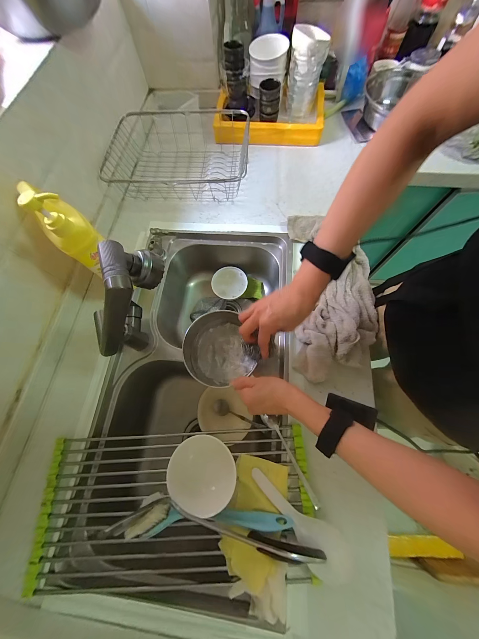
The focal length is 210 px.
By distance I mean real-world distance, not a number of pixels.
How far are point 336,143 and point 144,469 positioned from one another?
99.9 centimetres

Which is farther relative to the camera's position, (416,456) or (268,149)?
(268,149)

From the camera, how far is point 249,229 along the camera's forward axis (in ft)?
1.901

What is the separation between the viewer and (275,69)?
0.618m

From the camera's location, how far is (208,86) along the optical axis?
2.399ft

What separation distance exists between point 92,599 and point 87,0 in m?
1.150

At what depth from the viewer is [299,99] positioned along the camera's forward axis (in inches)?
23.94

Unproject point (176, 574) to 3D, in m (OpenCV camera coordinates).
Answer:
(-0.101, 0.405, 0.339)

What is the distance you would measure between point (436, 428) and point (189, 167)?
89.5 cm

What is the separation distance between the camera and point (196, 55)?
2.135 ft

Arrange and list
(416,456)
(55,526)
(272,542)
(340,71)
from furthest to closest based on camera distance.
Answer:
(340,71) → (55,526) → (272,542) → (416,456)

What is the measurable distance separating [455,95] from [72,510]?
0.732 m

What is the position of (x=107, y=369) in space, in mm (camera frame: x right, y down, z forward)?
(-295, 111, 478)

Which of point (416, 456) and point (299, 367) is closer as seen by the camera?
point (416, 456)

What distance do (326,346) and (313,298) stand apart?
6.40 inches

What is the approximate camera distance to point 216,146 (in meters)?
0.695

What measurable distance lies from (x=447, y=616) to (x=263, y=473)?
501mm

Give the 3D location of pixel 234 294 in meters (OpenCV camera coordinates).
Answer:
(-0.015, -0.075, 0.637)

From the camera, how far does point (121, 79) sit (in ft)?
2.121

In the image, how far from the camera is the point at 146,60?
0.687 metres

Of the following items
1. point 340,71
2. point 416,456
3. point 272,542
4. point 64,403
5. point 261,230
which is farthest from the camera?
point 340,71

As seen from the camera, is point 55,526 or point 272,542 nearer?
point 272,542

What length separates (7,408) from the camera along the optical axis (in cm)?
39.9
